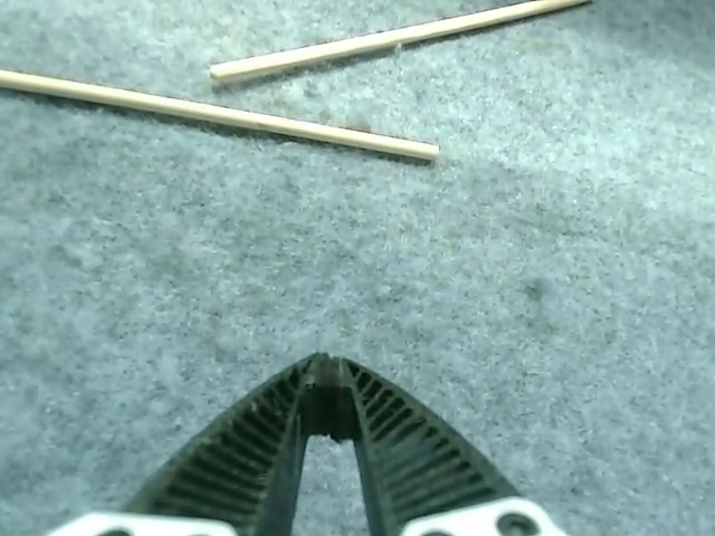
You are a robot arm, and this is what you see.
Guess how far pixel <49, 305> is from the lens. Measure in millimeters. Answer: 156 millimeters
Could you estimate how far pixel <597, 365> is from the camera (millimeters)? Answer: 181 millimeters
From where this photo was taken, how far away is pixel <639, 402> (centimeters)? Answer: 17.8 centimeters
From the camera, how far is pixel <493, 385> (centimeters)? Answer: 17.1 centimeters
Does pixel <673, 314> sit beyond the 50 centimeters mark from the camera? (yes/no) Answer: no
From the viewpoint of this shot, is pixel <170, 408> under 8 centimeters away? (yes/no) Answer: no
